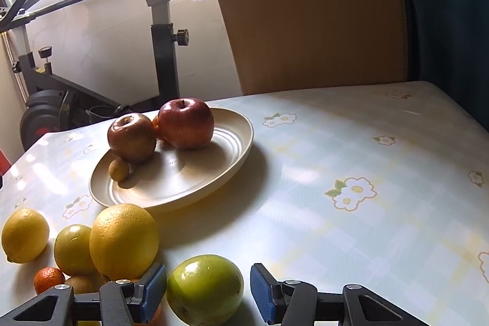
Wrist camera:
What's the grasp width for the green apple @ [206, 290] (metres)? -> Roughly 0.039 metres.
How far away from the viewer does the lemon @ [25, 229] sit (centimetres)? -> The lemon @ [25, 229] sits about 25.1 centimetres away.
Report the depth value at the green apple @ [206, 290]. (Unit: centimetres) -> It's roughly 12.6 centimetres from the lens.
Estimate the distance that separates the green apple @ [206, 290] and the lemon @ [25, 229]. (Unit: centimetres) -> 23.1 centimetres
